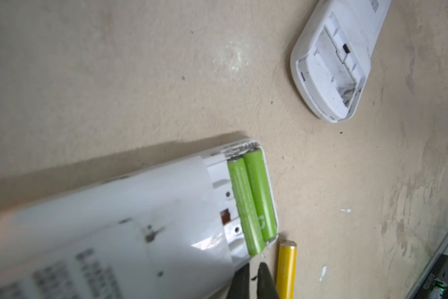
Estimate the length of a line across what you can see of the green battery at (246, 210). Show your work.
True size ~ 4.1 cm
Edge pixels: (234, 160), (257, 253)
Size in pixels = sqrt((257 - 234)**2 + (253 - 160)**2) = 96 px
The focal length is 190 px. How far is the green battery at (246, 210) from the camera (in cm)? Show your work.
Depth = focal length * true size / size in pixels = 190 * 4.1 / 96 = 8.1 cm
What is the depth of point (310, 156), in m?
0.131
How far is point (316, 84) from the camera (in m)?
0.108
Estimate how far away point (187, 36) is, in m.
0.083
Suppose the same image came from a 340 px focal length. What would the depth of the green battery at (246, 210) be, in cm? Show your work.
Depth = focal length * true size / size in pixels = 340 * 4.1 / 96 = 14.5 cm
